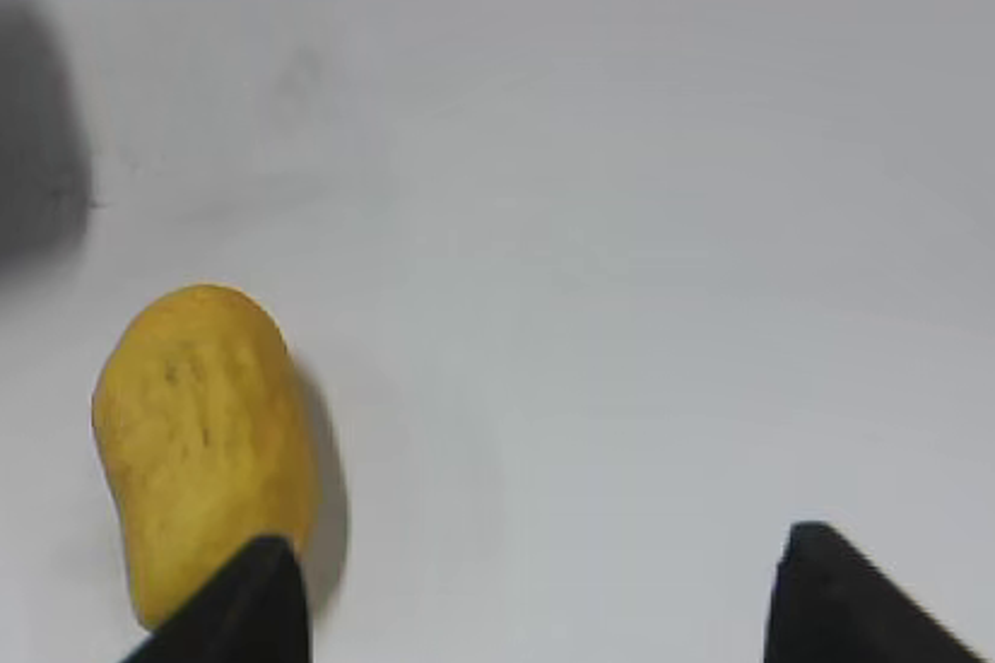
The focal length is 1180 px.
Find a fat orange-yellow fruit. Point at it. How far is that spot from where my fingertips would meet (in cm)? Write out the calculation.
Where the fingertips would meet: pixel (543, 631), depth ~ 12.1 cm
Fat orange-yellow fruit: pixel (203, 439), depth ~ 33.7 cm
Forward = object depth - fingertip depth = 33.7 - 12.1 = 21.6 cm
Right of the fingertips ~ -9.9 cm
Down from the fingertips ~ -0.9 cm
Total distance = sqrt(forward**2 + right**2 + down**2) = sqrt(21.6**2 + (-9.9)**2 + (-0.9)**2) = 23.8 cm
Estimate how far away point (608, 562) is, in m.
0.37
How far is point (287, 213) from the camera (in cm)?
45.5
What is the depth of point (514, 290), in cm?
43.0
